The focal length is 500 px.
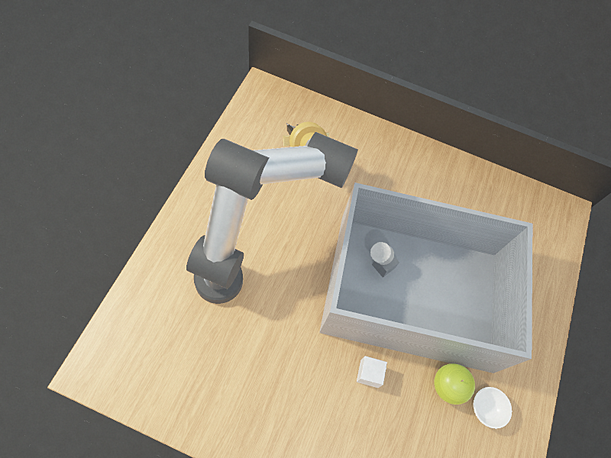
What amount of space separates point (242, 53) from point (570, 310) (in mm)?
1801

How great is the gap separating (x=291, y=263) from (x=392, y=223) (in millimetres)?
263

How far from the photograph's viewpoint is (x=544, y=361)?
1140 millimetres

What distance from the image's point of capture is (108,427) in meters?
1.623

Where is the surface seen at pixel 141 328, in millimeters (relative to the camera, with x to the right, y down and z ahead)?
(-356, 217, 1084)

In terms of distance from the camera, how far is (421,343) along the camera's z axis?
1023 mm

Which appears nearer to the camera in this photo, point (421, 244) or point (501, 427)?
point (501, 427)

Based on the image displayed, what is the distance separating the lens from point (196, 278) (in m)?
1.108

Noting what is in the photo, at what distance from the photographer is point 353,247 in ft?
3.975

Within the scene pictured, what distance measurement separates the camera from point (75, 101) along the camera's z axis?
2147mm

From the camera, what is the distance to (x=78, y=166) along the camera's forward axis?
2015mm

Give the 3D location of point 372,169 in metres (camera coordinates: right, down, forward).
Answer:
(0.176, -0.158, 1.317)

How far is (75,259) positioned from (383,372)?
1.310 m

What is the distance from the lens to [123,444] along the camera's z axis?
1606 mm

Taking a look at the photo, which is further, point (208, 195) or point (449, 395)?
point (208, 195)

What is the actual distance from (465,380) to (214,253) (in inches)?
22.68

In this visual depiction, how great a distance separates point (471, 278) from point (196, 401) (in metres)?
0.693

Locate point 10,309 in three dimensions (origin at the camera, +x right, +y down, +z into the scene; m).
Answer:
(-1.037, 0.283, 1.751)

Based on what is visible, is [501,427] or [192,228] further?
[192,228]

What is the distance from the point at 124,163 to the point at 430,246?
136.3cm

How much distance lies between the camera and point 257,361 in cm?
107.8
